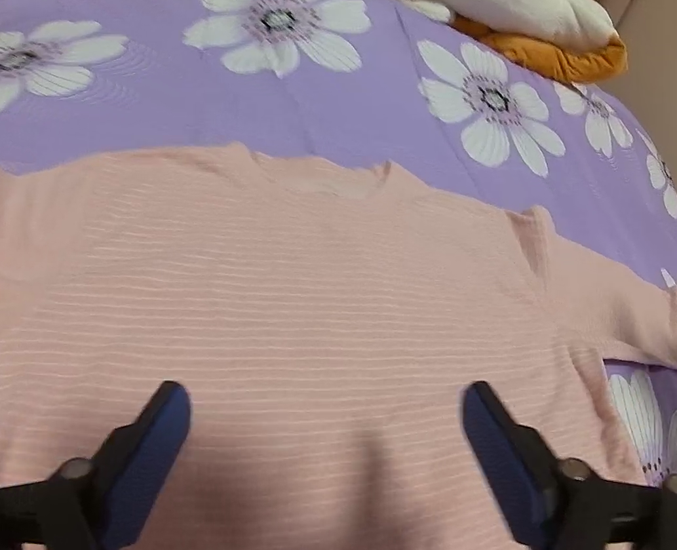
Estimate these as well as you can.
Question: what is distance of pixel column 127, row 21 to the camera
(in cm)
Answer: 38.4

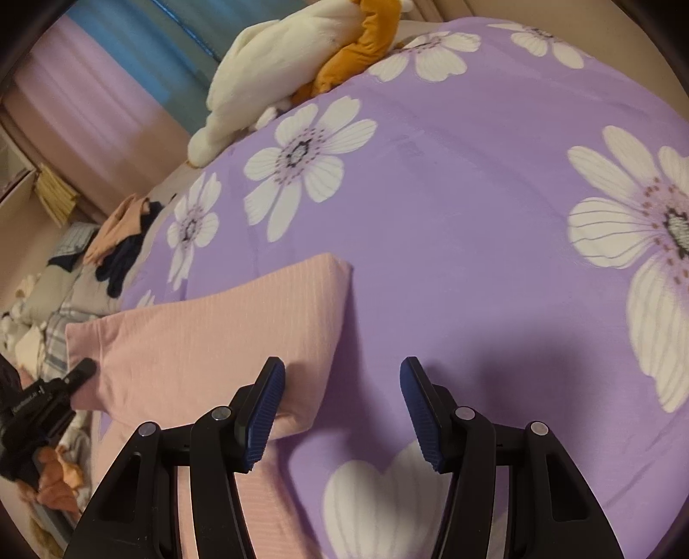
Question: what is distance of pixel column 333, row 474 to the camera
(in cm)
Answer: 14.0

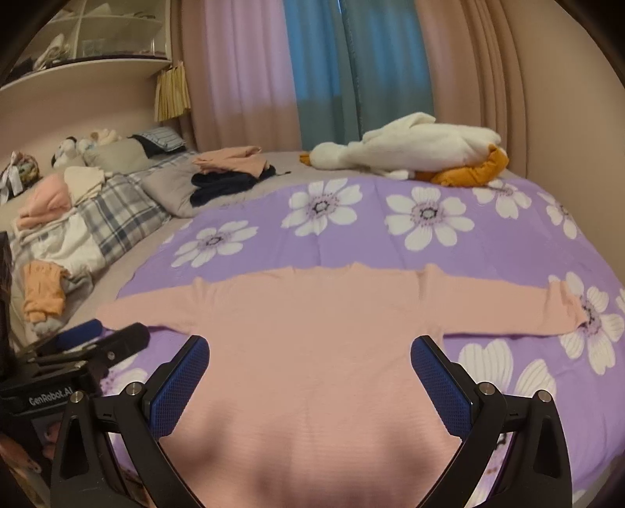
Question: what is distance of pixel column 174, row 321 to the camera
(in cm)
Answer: 37.1

